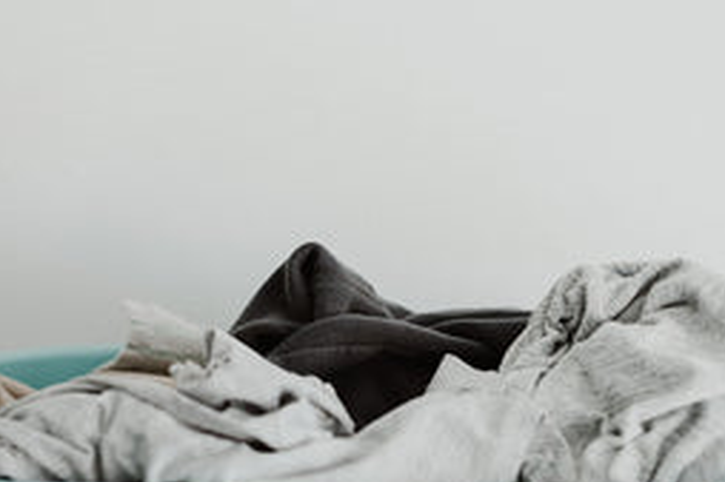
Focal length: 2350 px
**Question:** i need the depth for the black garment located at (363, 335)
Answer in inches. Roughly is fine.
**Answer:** Close to 49 inches.

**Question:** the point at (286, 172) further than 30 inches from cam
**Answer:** Yes.

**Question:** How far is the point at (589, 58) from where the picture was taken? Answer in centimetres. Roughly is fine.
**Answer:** I'd say 151 centimetres.

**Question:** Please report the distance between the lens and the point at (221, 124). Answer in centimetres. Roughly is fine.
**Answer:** Roughly 152 centimetres from the viewpoint.

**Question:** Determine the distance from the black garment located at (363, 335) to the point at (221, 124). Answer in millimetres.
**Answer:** Around 328 millimetres, point to point.

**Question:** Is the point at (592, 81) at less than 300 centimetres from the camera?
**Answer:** Yes.

